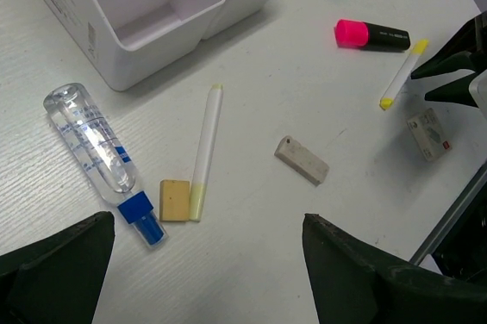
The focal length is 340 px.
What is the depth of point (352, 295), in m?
0.09
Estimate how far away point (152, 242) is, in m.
0.25
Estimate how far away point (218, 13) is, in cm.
26.3
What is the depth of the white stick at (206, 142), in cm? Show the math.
Physical size ≈ 12.3 cm
Edges: (193, 219), (217, 84)
Size in the image = √((217 - 193)² + (219 - 84)²) = 137 px
Depth = focal length × physical size / size in the image = 340 × 12.3 / 137 = 30.5 cm
